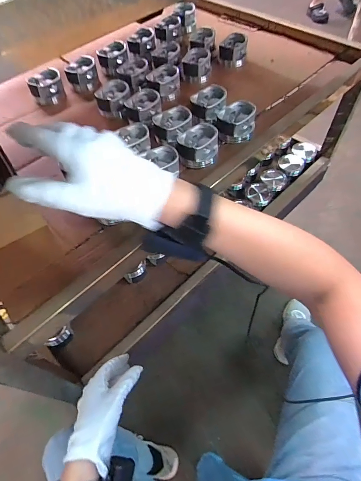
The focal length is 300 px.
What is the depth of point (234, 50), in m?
0.731
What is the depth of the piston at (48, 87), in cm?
71.6
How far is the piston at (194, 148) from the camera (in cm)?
57.0
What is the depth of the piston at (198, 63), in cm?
72.9
